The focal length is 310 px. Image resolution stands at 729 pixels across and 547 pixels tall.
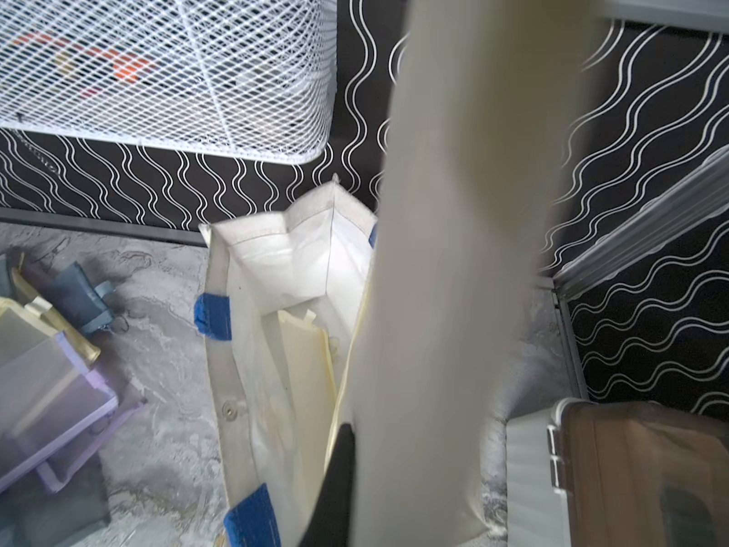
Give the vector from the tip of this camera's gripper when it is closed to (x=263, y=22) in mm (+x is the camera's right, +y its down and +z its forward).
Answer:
(-54, -176, 67)

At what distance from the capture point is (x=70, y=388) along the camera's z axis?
16.25 inches

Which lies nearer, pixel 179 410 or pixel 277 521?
pixel 277 521

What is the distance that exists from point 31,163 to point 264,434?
1.822 ft

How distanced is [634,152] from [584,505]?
344 millimetres

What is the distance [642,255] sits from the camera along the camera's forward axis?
445 mm

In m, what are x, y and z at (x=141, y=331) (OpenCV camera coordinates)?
(-0.337, 0.081, 0.455)

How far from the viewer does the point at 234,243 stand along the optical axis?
0.29m

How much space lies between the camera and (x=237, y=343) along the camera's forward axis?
0.27 m

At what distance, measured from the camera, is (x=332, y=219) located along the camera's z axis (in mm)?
359

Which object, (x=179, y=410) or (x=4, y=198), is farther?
(x=4, y=198)

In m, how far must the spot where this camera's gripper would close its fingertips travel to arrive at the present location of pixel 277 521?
0.17

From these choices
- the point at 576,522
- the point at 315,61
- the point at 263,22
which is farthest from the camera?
the point at 576,522

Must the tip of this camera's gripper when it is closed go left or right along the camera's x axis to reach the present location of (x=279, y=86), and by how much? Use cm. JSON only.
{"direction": "left", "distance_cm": 5.4}

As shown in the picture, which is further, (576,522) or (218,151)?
(576,522)

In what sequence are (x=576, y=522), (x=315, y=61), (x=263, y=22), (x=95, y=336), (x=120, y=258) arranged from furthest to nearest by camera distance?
(x=120, y=258) > (x=95, y=336) > (x=576, y=522) > (x=315, y=61) > (x=263, y=22)

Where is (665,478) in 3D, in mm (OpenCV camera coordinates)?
(256, 162, 266)

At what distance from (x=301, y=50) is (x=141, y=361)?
45.2 cm

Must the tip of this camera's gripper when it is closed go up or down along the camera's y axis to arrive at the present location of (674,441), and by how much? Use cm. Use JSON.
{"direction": "down", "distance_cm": 8.8}

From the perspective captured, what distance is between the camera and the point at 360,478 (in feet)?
0.23

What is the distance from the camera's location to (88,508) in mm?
361

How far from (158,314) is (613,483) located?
585mm

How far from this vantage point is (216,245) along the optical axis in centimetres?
27.4

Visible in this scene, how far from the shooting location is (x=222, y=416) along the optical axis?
22.0cm

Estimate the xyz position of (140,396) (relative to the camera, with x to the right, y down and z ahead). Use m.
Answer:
(-0.310, 0.158, 0.418)

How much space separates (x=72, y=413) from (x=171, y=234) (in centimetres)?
27.9

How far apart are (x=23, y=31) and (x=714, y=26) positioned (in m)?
0.48
